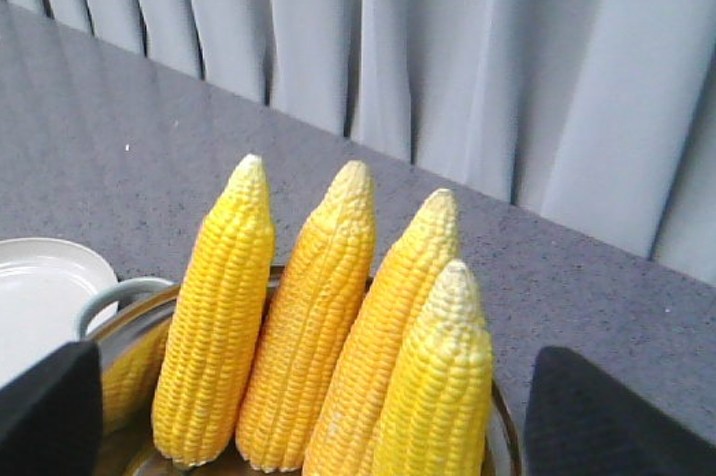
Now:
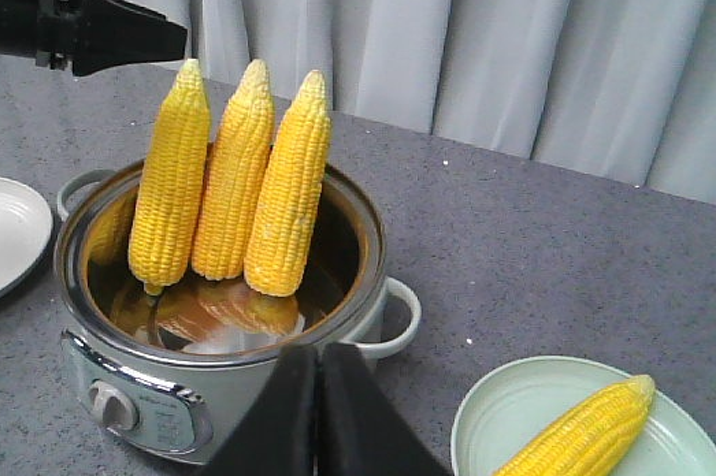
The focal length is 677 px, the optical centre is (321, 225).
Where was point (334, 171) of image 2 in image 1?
hidden
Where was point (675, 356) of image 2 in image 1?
out of view
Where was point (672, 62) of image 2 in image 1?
out of view
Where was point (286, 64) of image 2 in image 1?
[452, 133]
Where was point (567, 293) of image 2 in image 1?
out of view
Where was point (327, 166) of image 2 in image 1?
hidden
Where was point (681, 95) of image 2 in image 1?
out of view
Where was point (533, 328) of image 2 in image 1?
out of view
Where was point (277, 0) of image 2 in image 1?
[447, 53]
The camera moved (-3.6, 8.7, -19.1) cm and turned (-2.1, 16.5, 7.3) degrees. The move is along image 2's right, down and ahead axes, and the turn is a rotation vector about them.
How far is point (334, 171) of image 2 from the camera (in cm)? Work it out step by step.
In image 1: hidden, so can't triangulate
Estimated depth ≈ 55.2 cm
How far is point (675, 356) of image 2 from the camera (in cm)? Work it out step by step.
In image 1: out of view, so can't triangulate
Estimated depth ≈ 59.4 cm
